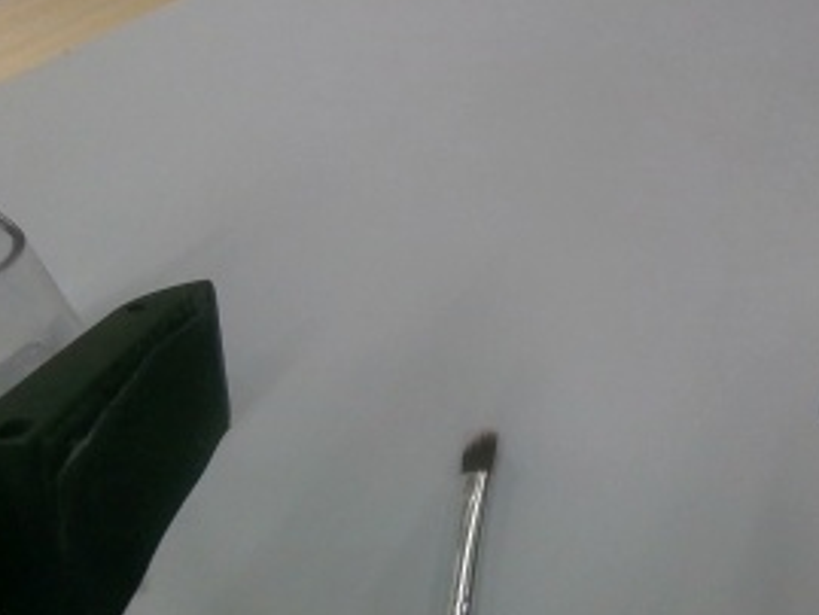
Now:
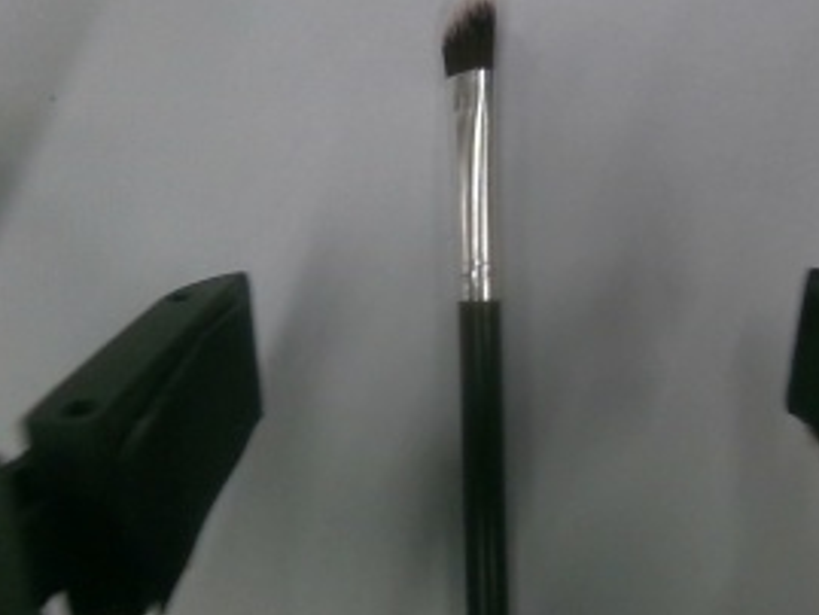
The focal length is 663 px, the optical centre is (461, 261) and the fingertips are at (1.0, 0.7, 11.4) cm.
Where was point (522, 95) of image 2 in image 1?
[508, 495]
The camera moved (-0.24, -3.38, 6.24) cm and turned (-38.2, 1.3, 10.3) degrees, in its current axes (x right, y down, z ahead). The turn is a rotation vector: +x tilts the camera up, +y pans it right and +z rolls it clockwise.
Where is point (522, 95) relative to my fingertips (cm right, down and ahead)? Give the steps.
Same point in image 1: (508, 495)
Lens distortion: small
Corrected for the turn = (508, 495) rotated by (38.2, -1.3, -10.3) degrees = (492, 27)
Parallax in y = 27 - 95 = -68 px
Pixels from centre = 27 - 261 = -234 px
Depth = (focal length · move down - pixels from centre · move ahead) / parallax = (663 · (-3.38) - (-234) · 6.24) / (-68) = (-2240.94 - (-1460.16)) / (-68) = -780.78 / (-68) = 11.5 cm
Right of the camera = (x - centre x) · depth / focal length = (522 - 461) · 11.5 / 663 = 1.1 cm
Down from the camera = (y - centre y) · depth / focal length = (95 - 261) · 11.5 / 663 = -2.9 cm
From the fingertips = (right, down, depth) - fingertips = (1.1, -2.9, 11.5) - (1.0, 0.7, 11.4) = (0.1, -3.6, 0.1) cm
Between the fingers? no
